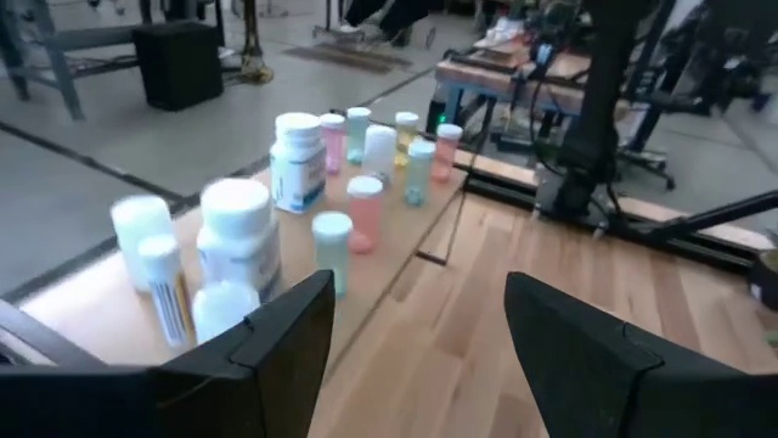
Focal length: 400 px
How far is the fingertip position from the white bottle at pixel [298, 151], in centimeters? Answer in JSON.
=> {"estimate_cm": 25.9}
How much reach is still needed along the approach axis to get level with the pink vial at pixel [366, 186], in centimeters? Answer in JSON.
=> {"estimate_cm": 19.9}
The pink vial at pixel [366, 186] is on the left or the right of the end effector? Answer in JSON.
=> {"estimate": "left"}
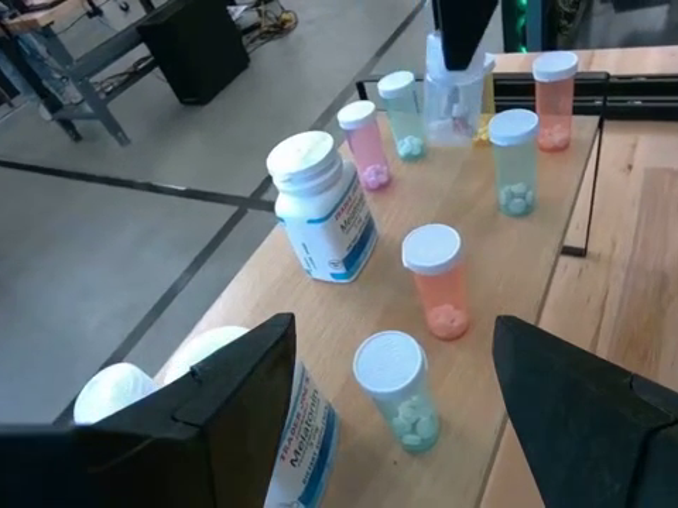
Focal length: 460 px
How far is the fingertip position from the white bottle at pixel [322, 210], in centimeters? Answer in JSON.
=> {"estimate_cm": 14.7}
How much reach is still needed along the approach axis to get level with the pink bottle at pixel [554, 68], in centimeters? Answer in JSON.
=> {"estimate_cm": 20.9}
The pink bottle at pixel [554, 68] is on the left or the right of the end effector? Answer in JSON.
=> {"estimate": "right"}
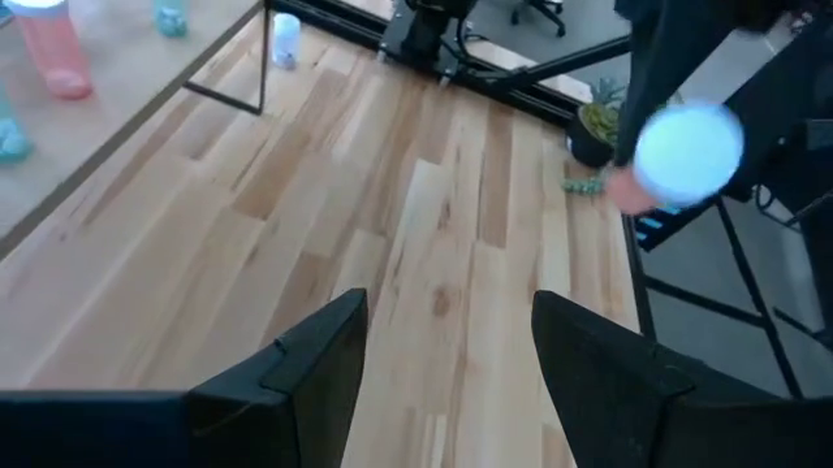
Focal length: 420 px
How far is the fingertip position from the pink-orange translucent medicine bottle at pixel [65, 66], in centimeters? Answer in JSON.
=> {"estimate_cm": 29.0}
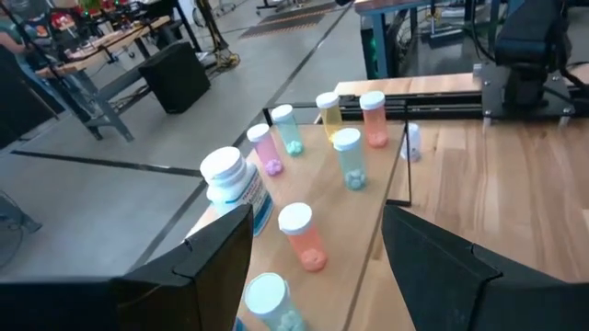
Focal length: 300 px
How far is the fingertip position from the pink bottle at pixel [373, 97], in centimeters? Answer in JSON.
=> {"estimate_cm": 24.4}
